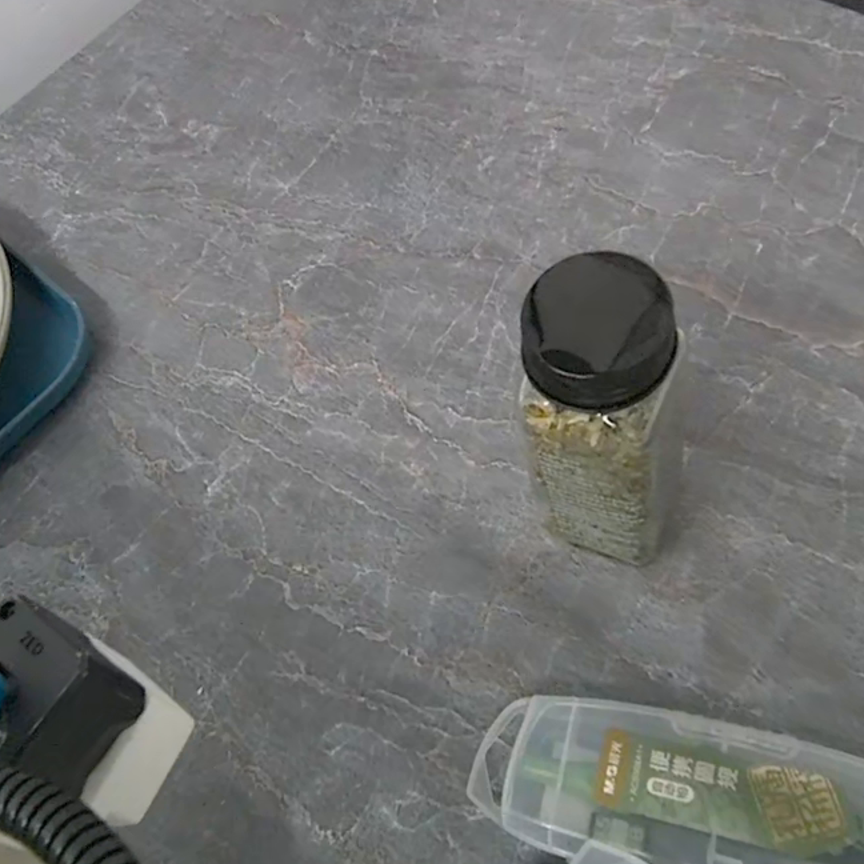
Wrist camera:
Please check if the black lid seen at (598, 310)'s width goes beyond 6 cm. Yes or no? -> no
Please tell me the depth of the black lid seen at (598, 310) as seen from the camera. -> approx. 240 mm
